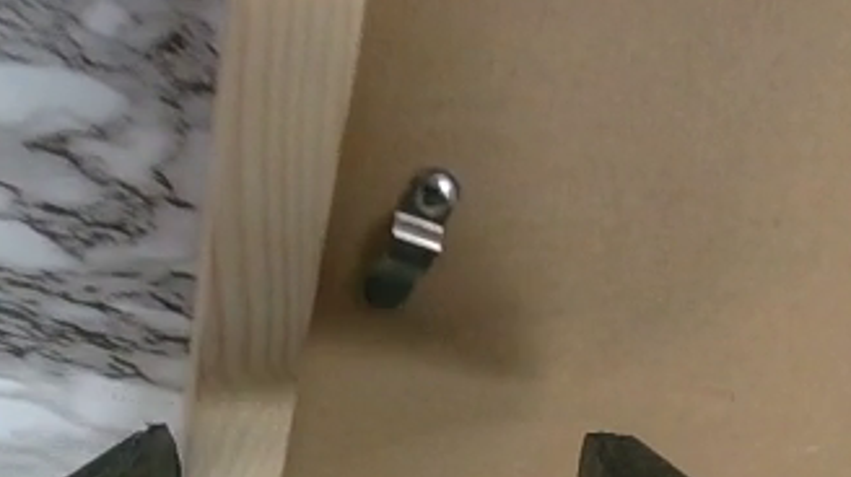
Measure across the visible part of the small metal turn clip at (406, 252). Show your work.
Actual size ≈ 2.3 cm
Endpoints: (381, 307), (446, 171)
Apparent size = sqrt((446 - 381)^2 + (307 - 171)^2) = 151 px
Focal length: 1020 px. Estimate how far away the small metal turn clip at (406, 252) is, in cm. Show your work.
Depth = focal length * actual size / apparent size = 1020 * 2.3 / 151 = 15.5 cm
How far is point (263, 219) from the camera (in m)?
0.129
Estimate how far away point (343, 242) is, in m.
0.146
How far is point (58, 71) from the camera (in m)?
0.130
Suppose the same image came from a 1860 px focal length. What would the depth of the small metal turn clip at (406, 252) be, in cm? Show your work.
Depth = focal length * actual size / apparent size = 1860 * 2.3 / 151 = 28.3 cm
